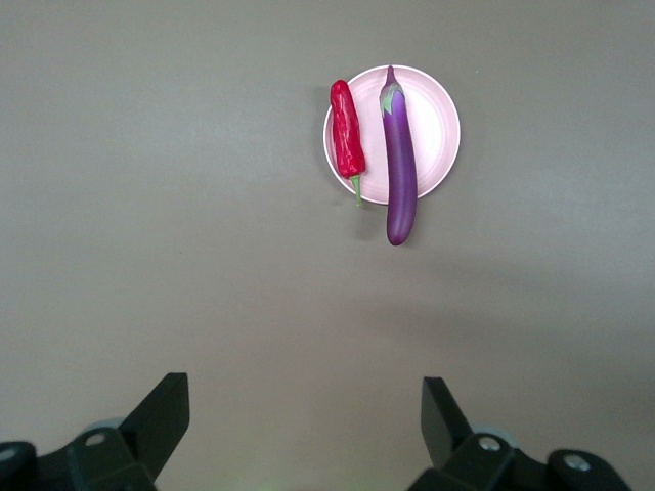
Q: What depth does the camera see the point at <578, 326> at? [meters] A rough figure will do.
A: 0.63 m.
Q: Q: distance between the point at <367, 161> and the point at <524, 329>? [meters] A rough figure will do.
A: 0.37 m.
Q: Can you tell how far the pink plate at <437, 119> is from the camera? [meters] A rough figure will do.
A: 0.58 m.
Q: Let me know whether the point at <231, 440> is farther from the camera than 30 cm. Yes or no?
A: Yes.
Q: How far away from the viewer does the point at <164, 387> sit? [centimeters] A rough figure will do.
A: 14 cm.
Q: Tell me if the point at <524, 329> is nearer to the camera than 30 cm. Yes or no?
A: No.
